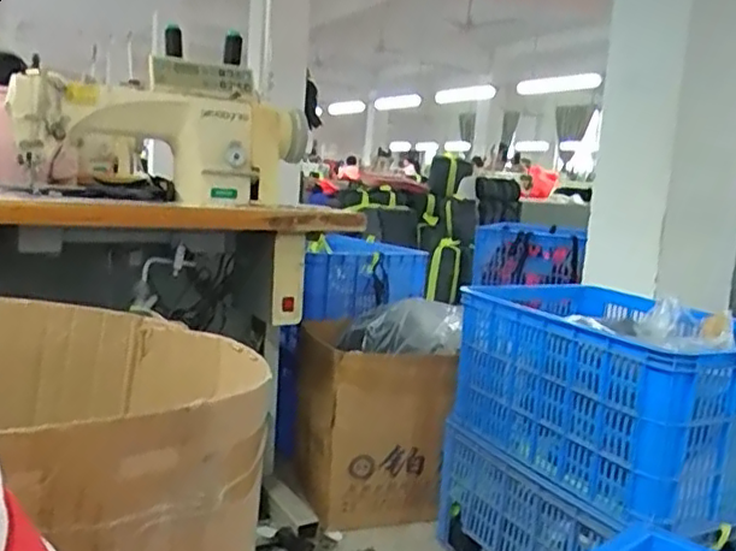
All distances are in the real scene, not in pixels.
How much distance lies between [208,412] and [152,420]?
0.207 feet

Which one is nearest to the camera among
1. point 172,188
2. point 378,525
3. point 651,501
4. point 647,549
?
point 647,549

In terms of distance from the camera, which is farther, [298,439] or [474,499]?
[298,439]

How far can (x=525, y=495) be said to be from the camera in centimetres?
127.8

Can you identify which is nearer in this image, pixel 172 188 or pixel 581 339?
pixel 581 339

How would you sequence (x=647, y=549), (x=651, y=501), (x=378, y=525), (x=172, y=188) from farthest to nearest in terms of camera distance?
(x=378, y=525), (x=172, y=188), (x=651, y=501), (x=647, y=549)

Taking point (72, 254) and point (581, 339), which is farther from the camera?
point (72, 254)

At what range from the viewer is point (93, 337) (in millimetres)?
957

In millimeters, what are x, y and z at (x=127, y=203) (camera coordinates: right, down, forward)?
(-467, -139, 1325)

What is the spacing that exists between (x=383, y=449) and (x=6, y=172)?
151.9 centimetres

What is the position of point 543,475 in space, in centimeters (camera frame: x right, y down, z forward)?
(32.3, 36.9, 124.8)

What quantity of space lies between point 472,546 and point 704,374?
2.062 feet

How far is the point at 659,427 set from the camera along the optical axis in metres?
1.042

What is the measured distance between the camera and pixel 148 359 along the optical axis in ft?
3.097

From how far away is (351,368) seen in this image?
5.037ft

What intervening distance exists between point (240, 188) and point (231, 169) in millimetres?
42

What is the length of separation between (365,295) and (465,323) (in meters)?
0.495

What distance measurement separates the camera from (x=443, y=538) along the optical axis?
4.946 ft

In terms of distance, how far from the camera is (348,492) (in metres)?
1.555

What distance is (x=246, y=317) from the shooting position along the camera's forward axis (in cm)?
153.2

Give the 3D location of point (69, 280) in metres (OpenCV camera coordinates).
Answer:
(-0.584, 0.011, 1.339)

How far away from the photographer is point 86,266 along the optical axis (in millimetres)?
1398

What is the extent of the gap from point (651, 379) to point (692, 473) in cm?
16.6
